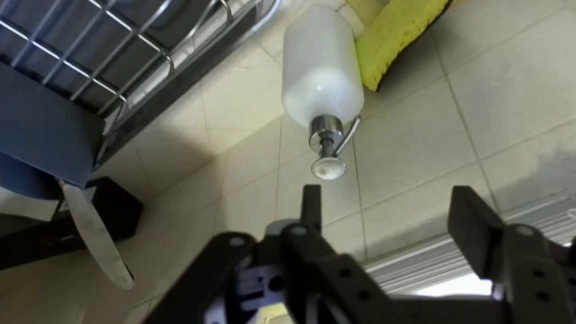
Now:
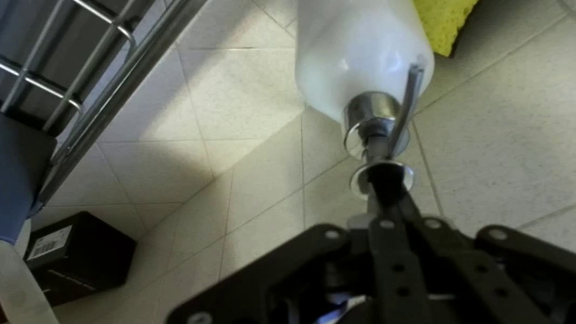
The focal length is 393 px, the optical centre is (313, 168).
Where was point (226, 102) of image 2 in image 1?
[227, 102]
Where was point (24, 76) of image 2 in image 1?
[92, 78]
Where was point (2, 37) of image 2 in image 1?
[81, 51]
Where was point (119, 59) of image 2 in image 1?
[159, 73]
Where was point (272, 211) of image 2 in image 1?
[255, 183]
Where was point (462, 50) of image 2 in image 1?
[384, 87]
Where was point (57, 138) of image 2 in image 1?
[105, 120]
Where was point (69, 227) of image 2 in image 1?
[94, 187]
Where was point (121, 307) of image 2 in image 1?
[131, 253]
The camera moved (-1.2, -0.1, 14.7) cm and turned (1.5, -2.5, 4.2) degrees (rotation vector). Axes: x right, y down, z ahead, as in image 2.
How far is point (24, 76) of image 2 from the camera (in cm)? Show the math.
In image 1: (92, 78)
Lens distortion: small
Corrected for the turn = (92, 78) rotated by (-1.5, 2.5, -4.2) degrees = (110, 106)
Shift in x = 110 - 24 = 86 px
Pixels from centre = 110 - 313 = -203 px
Depth = (focal length × move right - pixels from centre × move ahead) / shift = (393 × (-1.2) - (-203) × 14.7) / 86 = (-471.6 - (-2984.1)) / 86 = 2512.5 / 86 = 29.2 cm
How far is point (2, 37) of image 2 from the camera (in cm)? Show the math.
In image 1: (81, 51)
Lens distortion: small
Corrected for the turn = (81, 51) rotated by (-1.5, 2.5, -4.2) degrees = (98, 81)
Shift in x = 98 - 2 = 96 px
Pixels from centre = 98 - 313 = -215 px
Depth = (focal length × move right - pixels from centre × move ahead) / shift = (393 × (-1.2) - (-215) × 14.7) / 96 = (-471.6 - (-3160.5)) / 96 = 2688.9 / 96 = 28.0 cm
